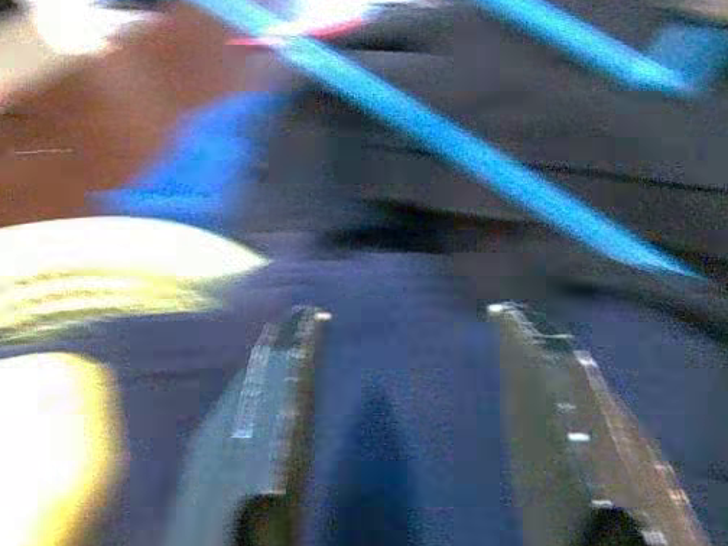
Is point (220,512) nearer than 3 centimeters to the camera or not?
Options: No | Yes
No
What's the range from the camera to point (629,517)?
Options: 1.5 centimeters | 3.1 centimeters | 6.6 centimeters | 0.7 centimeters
6.6 centimeters
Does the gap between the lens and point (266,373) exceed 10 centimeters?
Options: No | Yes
No
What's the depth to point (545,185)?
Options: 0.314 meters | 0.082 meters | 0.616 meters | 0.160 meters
0.160 meters
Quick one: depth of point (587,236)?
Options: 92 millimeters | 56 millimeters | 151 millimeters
151 millimeters
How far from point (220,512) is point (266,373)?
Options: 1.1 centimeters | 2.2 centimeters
2.2 centimeters
